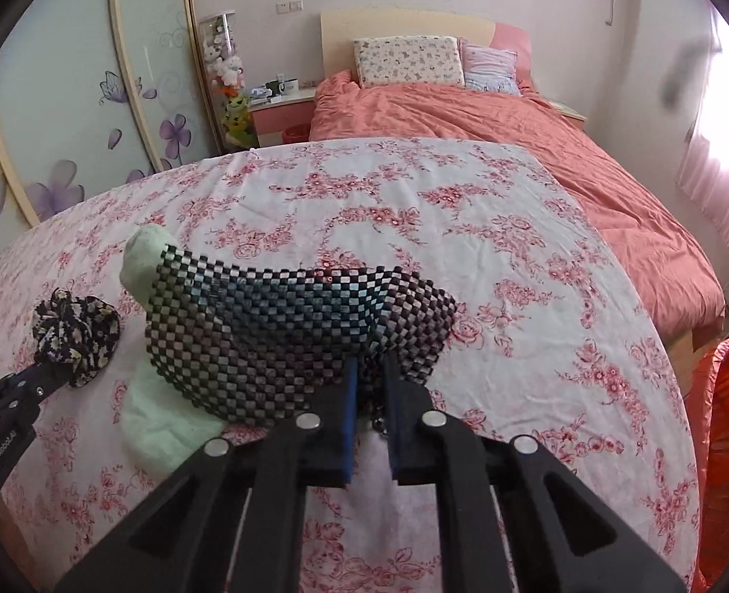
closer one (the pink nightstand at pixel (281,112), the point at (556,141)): The point at (556,141).
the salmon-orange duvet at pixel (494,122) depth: 110.1 cm.
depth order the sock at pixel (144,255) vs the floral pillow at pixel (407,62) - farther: The floral pillow.
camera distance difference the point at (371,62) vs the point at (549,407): 127.6 cm.
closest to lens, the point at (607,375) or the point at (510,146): The point at (607,375).
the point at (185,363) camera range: 11.4 cm.
